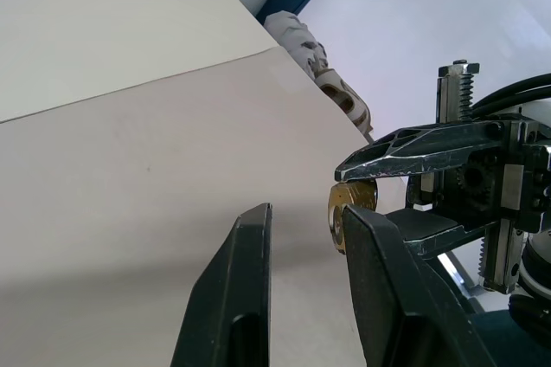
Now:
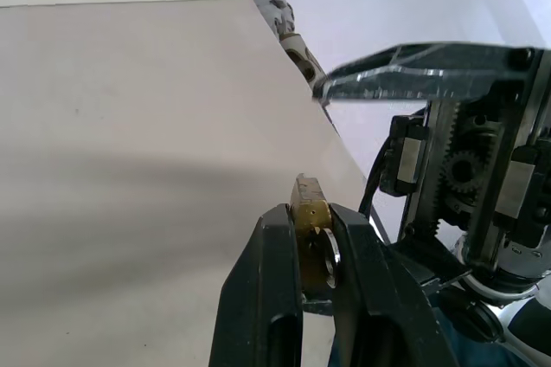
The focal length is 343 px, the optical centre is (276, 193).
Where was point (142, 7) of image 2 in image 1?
[191, 75]
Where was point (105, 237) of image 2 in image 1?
[180, 271]
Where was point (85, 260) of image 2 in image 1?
[166, 290]
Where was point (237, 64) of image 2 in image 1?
[276, 108]
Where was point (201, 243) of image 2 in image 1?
hidden
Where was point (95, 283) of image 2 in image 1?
[176, 310]
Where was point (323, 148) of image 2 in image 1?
hidden
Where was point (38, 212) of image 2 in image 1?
[128, 253]
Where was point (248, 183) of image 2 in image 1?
[298, 214]
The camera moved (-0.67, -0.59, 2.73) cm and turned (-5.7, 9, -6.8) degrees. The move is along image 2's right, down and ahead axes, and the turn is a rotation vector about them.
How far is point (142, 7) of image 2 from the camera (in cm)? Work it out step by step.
Same point in image 1: (191, 75)
Lens distortion: small
With the camera's turn undone = (191, 75) rotated by (5.7, -9, 6.8) degrees = (144, 14)
Shift in y = 14 - 7 = 7 px, too small to triangulate
Depth by eye ≈ 32.4 cm
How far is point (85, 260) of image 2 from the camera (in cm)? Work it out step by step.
Same point in image 1: (166, 290)
Lens distortion: small
With the camera's turn undone = (166, 290) rotated by (5.7, -9, 6.8) degrees = (97, 242)
Shift in y = 242 - 260 = -18 px
Pixels from centre = 242 - 193 = 49 px
Depth = (focal length × move down - pixels from centre × move ahead) / shift = (343 × (-0.59) - 49 × 2.73) / (-18) = (-202.37 - 133.77) / (-18) = -336.14 / (-18) = 18.7 cm
